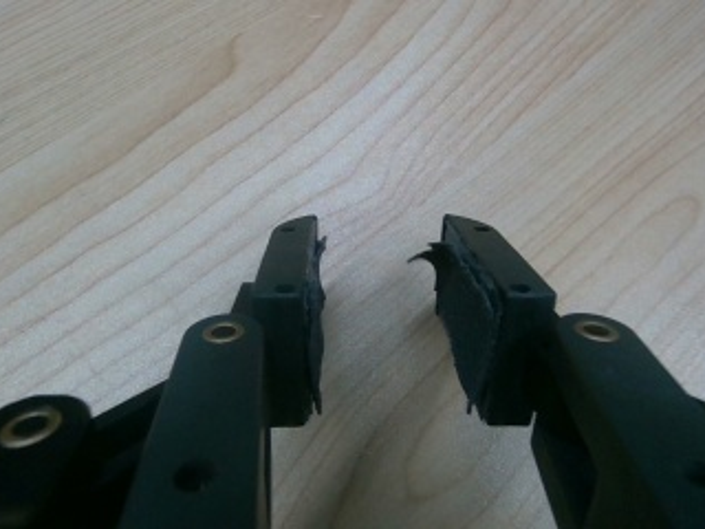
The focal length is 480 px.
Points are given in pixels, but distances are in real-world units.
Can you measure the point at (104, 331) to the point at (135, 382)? 1.5 cm
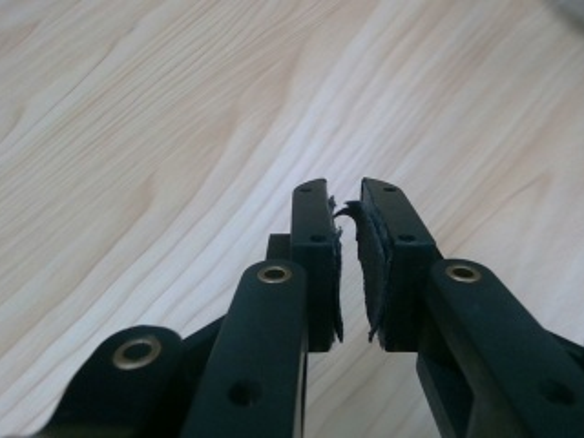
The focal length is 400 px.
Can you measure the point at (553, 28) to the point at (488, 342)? 19.5 cm
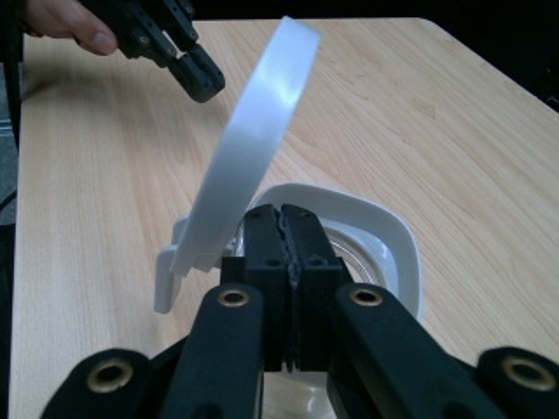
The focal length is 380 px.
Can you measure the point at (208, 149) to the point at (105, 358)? 28.8 cm
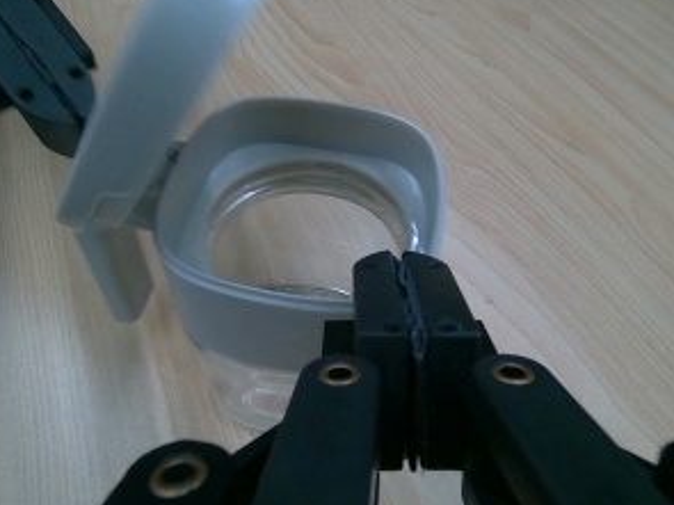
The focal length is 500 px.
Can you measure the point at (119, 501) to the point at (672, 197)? 32.3 cm
